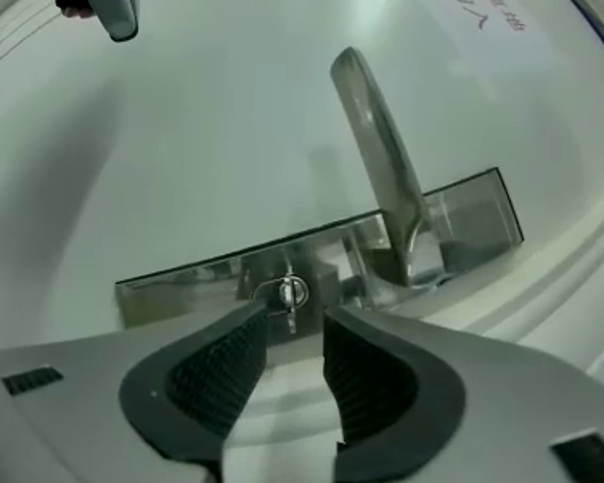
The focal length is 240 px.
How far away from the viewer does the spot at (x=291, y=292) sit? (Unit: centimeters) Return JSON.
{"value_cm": 17.0}
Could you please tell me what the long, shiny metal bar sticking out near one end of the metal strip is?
It is a door handle.
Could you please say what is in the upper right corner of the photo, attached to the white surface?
A white paper with red writing
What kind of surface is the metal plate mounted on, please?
A plain white door
